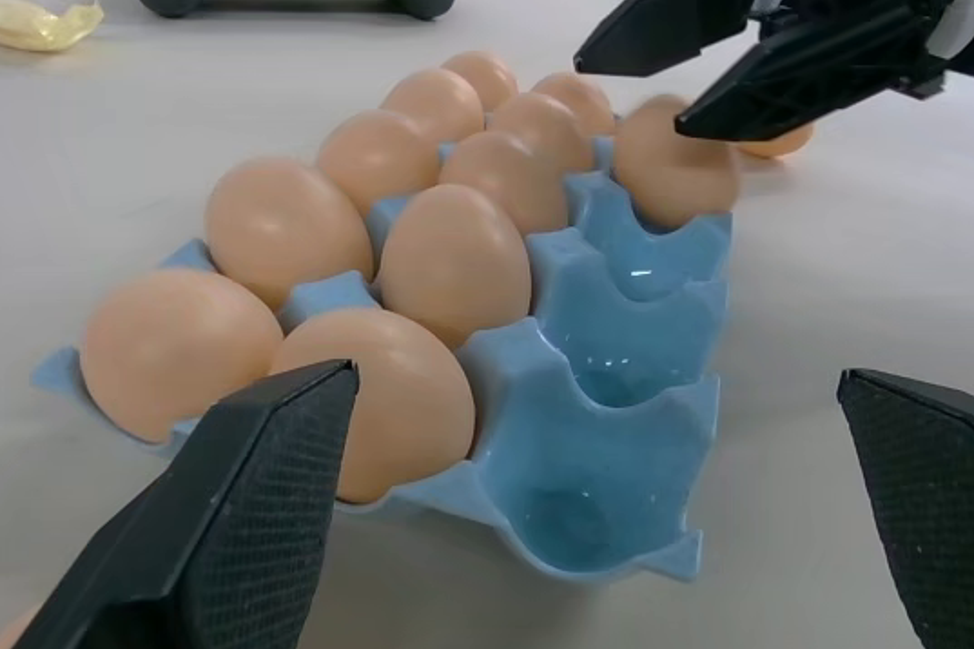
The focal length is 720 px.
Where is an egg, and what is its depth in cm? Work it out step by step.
Pixel: (677, 162)
Edges: (637, 107), (711, 212)
Apparent size = √((711 − 637)² + (212 − 107)²) = 128 px
True size ≈ 4.7 cm
Distance from the camera = focal length × true size ÷ apparent size = 720 × 4.7 ÷ 128 = 26.4 cm
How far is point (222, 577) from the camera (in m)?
0.063
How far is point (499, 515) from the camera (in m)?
0.132
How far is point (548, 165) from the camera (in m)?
0.229
